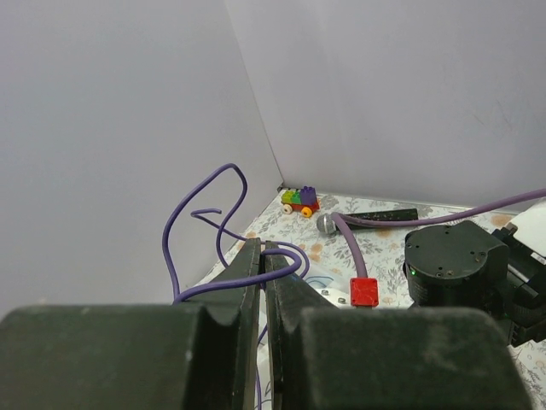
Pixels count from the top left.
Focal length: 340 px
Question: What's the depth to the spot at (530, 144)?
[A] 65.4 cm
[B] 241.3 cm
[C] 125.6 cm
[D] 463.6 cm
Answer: [A] 65.4 cm

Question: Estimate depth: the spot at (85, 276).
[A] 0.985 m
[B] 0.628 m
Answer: [B] 0.628 m

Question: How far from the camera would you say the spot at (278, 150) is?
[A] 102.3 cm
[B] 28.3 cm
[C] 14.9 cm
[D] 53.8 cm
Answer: [A] 102.3 cm

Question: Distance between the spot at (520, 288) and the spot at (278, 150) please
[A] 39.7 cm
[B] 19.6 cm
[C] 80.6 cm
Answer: [C] 80.6 cm

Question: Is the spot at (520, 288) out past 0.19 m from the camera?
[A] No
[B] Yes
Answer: [B] Yes

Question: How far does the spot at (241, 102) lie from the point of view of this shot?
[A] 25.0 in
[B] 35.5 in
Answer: [B] 35.5 in

